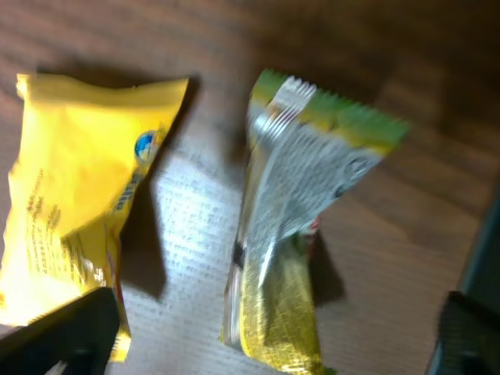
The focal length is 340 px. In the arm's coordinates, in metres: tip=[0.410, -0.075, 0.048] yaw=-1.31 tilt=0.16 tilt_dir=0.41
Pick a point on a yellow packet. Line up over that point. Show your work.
Yellow packet: at (72, 198)
Spot straight below the gripper: (275, 264)
Error right in the picture ≈ -0.068 m
Error up in the picture ≈ 0.023 m
Picture right, in the arm's axes = (cos(yaw), sin(yaw)) = (cos(-1.31), sin(-1.31)) = (0.258, -0.966)
Picture up, in the arm's axes = (-sin(yaw), cos(yaw)) = (0.966, 0.258)
Move = error right * picture right + error up * picture up = -0.068 * (0.258, -0.966) + 0.023 * (0.966, 0.258) = (0.005, 0.072) m
Target = tip + move = (0.410, -0.075) + (0.005, 0.072) = (0.415, -0.003) m
Distance to move = sqrt(0.005^2 + 0.072^2) = 0.072 m
Lined up before the move (within 0.02 m)? 0.072 >= 0.02, so no
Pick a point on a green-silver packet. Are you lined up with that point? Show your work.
Green-silver packet: at (290, 218)
Spot straight below the gripper: (275, 264)
Error right in the picture ≈ 0.004 m
Error up in the picture ≈ 0.020 m
Picture right, in the arm's axes = (cos(yaw), sin(yaw)) = (cos(-1.31), sin(-1.31)) = (0.258, -0.966)
Picture up, in the arm's axes = (-sin(yaw), cos(yaw)) = (0.966, 0.258)
Move = error right * picture right + error up * picture up = 0.004 * (0.258, -0.966) + 0.020 * (0.966, 0.258) = (0.020, 0.001) m
Target = tip + move = (0.410, -0.075) + (0.020, 0.001) = (0.430, -0.074) m
Distance to move = sqrt(0.020^2 + 0.001^2) = 0.02002 m
Lined up (within 0.02 m)? 0.02002 >= 0.02, so no
